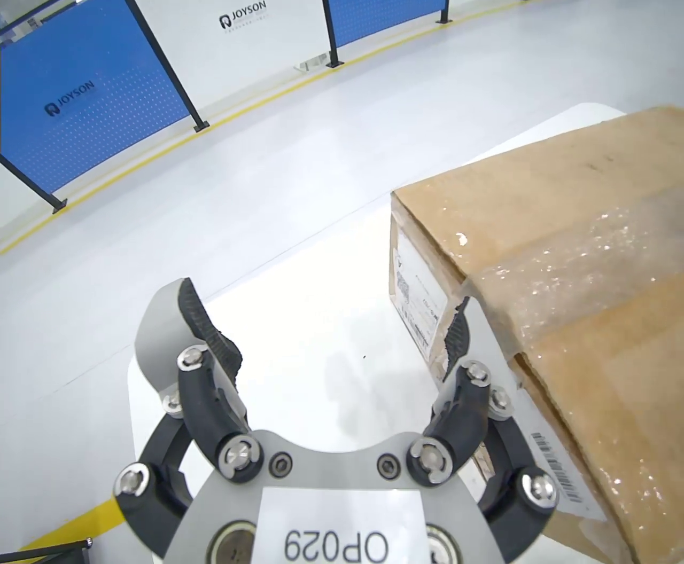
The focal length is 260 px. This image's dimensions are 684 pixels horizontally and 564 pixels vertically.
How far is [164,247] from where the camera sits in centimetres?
149.8

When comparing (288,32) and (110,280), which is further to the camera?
(288,32)

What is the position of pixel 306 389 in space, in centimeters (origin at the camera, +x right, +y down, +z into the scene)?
(-2.8, 11.6, 29.0)

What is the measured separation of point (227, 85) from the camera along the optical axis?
2.154 metres

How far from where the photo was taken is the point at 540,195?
170mm

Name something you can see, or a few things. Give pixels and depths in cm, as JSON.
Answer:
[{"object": "taped-shut brown cardboard box", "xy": [577, 267], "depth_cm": 13.6}]

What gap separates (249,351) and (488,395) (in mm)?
296

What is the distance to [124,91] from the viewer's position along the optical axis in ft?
5.965

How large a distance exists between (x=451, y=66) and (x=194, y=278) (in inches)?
98.41

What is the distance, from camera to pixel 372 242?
37.9 centimetres

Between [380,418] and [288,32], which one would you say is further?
[288,32]

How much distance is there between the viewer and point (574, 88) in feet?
5.015

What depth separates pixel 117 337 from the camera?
4.021 feet

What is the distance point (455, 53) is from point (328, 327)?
290.6 cm

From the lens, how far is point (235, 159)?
1.840 meters

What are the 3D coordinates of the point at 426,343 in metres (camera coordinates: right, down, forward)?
(0.095, 0.055, 0.255)

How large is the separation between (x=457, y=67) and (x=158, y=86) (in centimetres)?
239.7

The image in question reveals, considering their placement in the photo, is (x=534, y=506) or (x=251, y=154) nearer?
(x=534, y=506)
